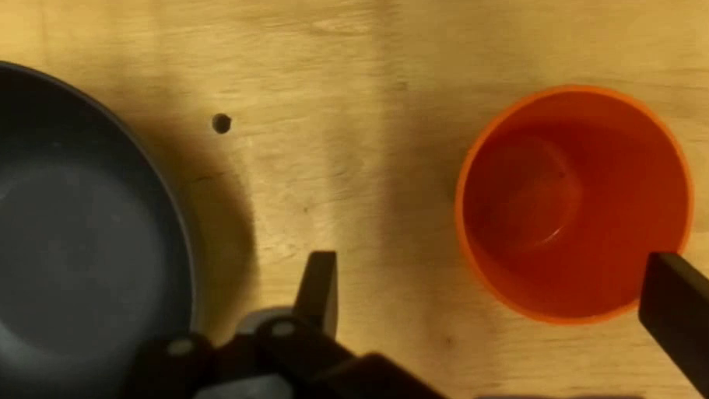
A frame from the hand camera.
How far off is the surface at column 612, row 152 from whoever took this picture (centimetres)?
Roughly 22.1 centimetres.
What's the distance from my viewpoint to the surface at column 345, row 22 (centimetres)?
Roughly 26.8 centimetres.
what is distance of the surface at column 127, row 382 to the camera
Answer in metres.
Roughly 0.099 metres.
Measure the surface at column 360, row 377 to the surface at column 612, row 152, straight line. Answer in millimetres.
Roughly 171 millimetres.
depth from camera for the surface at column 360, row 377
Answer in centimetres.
Roughly 9.1 centimetres.
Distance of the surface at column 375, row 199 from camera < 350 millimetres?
Yes.
